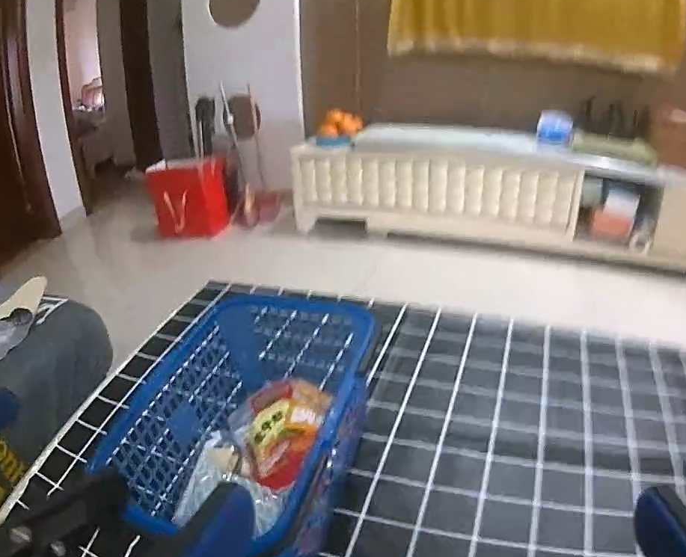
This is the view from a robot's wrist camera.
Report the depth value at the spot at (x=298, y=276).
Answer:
approx. 162.7 cm
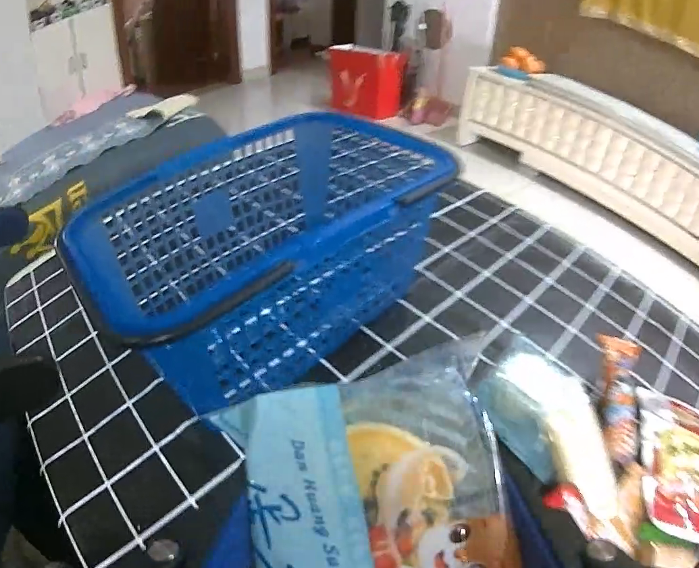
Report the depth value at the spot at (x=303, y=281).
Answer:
approx. 22.1 cm
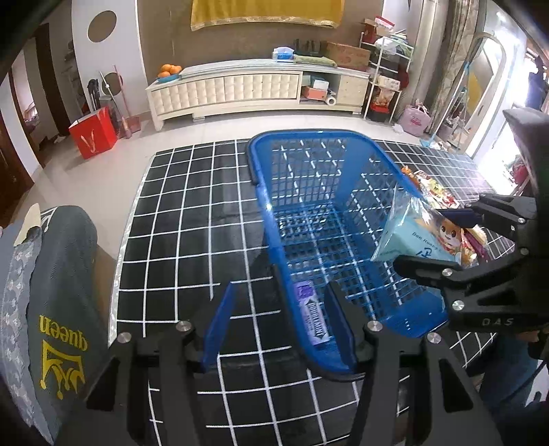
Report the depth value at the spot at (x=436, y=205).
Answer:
approx. 30.4 cm
